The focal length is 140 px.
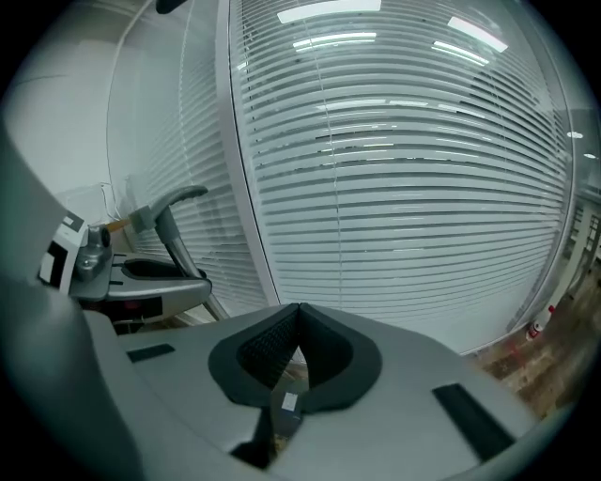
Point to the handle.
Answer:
(168, 226)

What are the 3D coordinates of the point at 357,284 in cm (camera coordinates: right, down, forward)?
(12.5, 10.2, 30.1)

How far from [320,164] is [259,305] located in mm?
416

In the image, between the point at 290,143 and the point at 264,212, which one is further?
the point at 264,212

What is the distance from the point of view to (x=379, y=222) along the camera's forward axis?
239mm

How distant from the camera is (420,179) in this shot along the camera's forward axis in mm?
191

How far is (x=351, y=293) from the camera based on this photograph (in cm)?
31.4

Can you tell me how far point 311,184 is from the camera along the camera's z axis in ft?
0.798

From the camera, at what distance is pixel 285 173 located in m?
0.245

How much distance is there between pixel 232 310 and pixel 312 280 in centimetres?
36.7

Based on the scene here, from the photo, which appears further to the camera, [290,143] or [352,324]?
[290,143]

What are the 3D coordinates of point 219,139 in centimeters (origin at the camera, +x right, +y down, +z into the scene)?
(-17.2, -20.8, 23.6)

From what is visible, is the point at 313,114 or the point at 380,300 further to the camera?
the point at 380,300

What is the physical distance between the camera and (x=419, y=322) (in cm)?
30.2

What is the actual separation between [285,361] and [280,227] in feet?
0.790

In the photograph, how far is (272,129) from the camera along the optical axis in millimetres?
215

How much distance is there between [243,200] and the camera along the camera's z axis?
0.251 meters

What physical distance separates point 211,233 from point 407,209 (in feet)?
1.476
